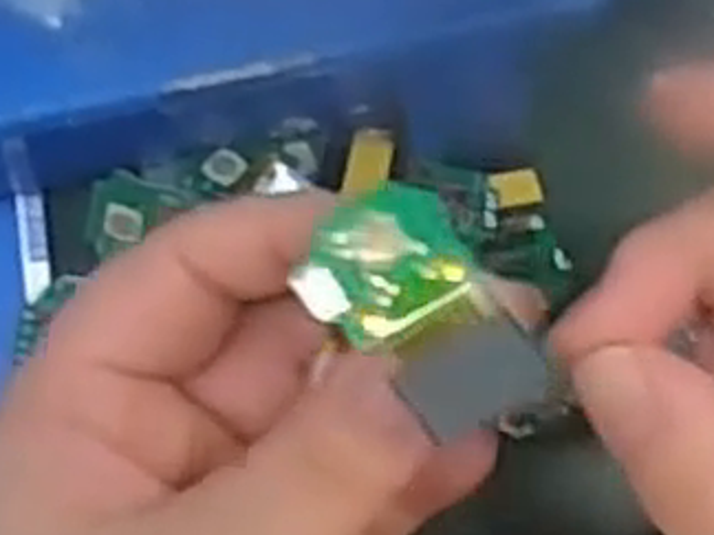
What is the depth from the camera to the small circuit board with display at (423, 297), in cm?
23.4
